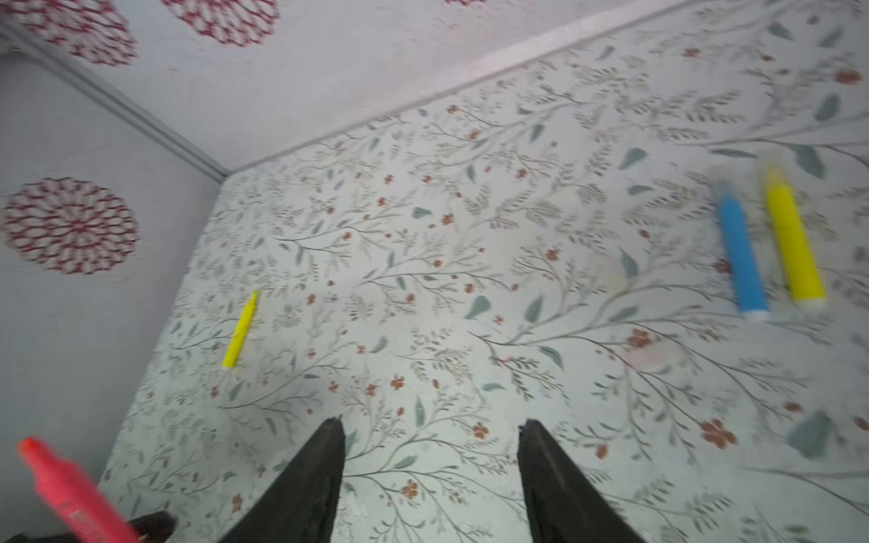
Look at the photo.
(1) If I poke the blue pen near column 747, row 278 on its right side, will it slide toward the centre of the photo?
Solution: yes
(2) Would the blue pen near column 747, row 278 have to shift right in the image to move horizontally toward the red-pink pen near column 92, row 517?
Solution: no
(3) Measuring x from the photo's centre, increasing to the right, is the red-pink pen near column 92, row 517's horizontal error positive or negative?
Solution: negative
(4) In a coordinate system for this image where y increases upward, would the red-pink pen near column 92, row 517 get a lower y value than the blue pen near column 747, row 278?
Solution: yes
